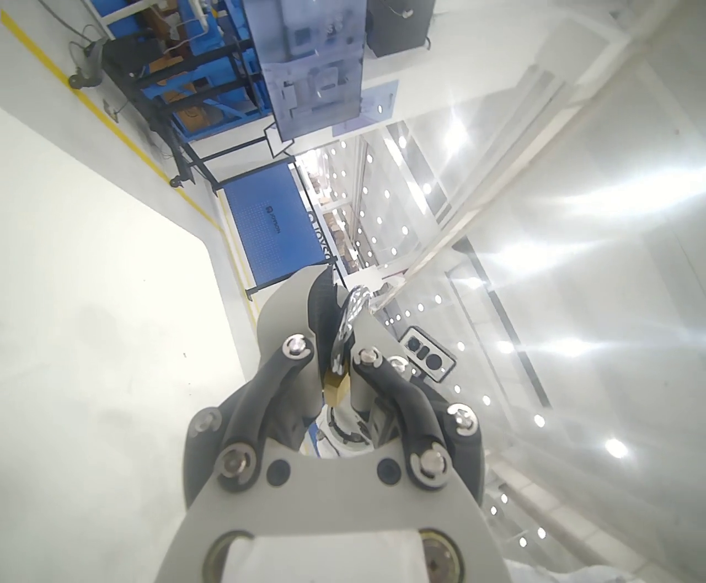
which is nearer, pixel x=461, y=56 or pixel x=77, y=399
A. pixel x=77, y=399
B. pixel x=461, y=56

A

Can you tell how much farther the camera is from pixel x=559, y=446 than from pixel x=414, y=101?
A. 0.8 m
B. 0.4 m
C. 1.5 m

A

which of pixel x=221, y=141 and pixel x=278, y=195 does the camera see from farther away
A. pixel x=278, y=195
B. pixel x=221, y=141

A

please estimate depth for pixel x=512, y=21
A. 0.7 m
B. 2.5 m
C. 1.1 m
D. 1.6 m

B

